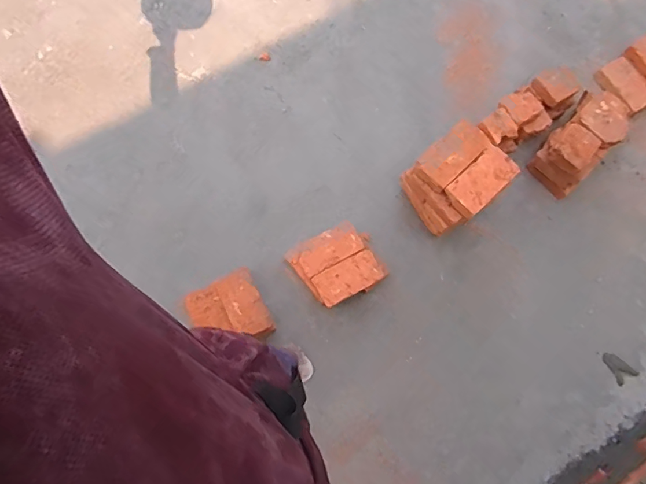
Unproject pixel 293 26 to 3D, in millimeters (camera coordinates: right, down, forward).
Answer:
(-107, -772, 1609)

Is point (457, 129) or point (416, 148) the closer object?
point (457, 129)

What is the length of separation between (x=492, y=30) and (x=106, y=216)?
1.484 metres

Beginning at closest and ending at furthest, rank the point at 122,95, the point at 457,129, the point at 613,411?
the point at 457,129 → the point at 613,411 → the point at 122,95

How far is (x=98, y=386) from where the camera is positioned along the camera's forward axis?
0.584ft

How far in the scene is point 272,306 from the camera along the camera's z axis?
1.395 m

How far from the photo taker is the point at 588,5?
1.636 metres

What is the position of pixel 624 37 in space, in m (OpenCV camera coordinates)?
(1.104, -0.751, 1.638)

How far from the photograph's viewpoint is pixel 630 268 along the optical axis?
145.6 cm

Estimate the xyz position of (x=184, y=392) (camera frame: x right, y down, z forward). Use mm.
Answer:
(-72, 78, 237)

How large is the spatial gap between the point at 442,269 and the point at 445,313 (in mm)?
132

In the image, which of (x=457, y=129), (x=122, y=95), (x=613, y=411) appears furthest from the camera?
(x=122, y=95)

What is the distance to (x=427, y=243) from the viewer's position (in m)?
1.396

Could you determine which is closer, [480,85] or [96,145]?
[96,145]

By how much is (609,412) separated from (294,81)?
57.32 inches

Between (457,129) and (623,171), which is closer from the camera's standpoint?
(457,129)

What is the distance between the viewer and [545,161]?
1387mm

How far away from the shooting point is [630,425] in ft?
4.381

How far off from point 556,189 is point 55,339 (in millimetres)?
1535

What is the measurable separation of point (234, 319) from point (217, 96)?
30.03 inches

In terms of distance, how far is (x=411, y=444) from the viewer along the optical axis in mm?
1310

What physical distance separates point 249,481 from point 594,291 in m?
1.494

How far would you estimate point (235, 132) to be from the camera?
1.517 meters
